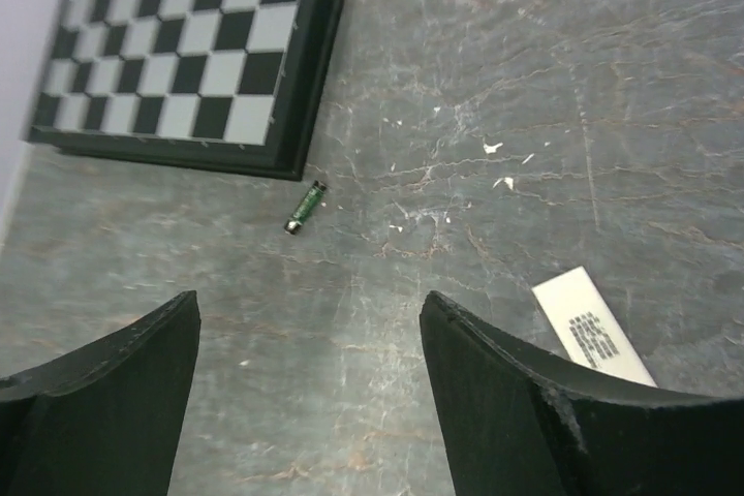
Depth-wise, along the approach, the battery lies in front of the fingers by 6.0in.
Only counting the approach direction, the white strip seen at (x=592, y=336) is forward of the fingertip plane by 1.2in.
